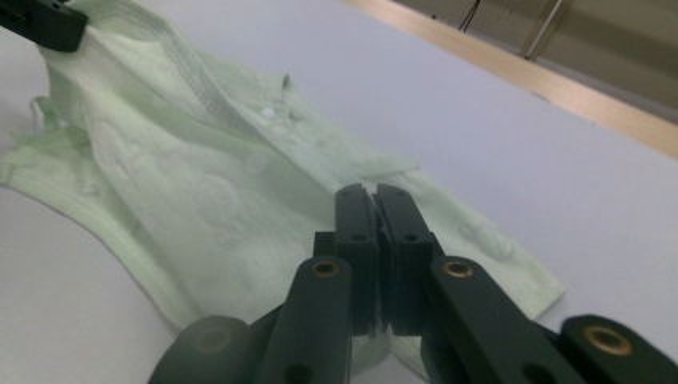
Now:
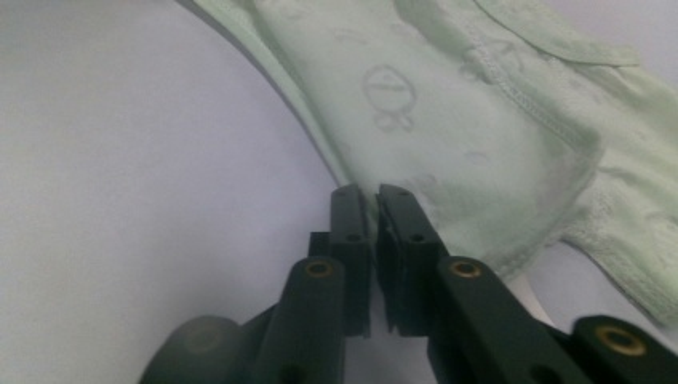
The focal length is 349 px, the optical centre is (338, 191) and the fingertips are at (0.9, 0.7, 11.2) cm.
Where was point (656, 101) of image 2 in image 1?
[430, 199]
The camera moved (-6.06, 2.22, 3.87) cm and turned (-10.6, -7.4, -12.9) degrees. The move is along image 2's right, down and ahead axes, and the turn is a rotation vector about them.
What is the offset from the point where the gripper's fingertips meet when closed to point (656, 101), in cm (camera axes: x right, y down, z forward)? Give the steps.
In image 1: (430, 199)
Lens distortion: small
Corrected for the turn = (430, 199) rotated by (10.6, 7.4, 12.9) degrees = (484, 160)
Parallax in x = 484 − 656 = -172 px
Pixels from centre = 484 − 338 = 146 px
Depth = (focal length × move right − pixels from centre × move ahead) ÷ parallax = (349 × (-6.06) − 146 × 3.87) ÷ (-172) = (-2114.94 − 565.02) ÷ (-172) = -2679.96 ÷ (-172) = 15.6 cm
Right of the camera ≈ 14.4 cm
Down from the camera ≈ -4.1 cm
Offset = (right, down, depth) − fingertips = (14.4, -4.1, 15.6) − (0.9, 0.7, 11.2) = (13.5, -4.8, 4.4) cm
Would the fingertips close on that exact spot? no
